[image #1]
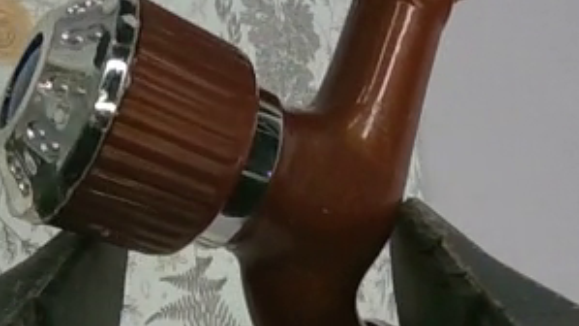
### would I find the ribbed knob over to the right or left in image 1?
left

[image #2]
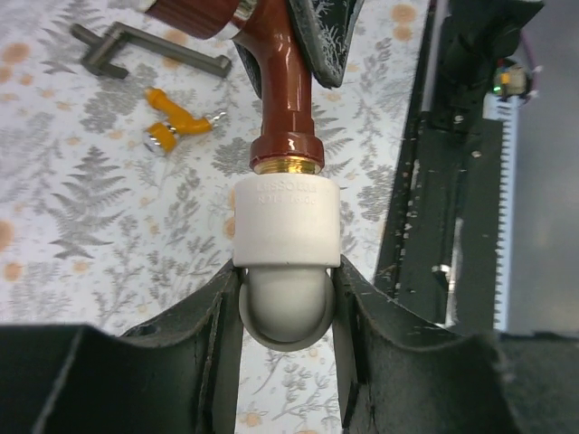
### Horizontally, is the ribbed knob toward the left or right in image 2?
left

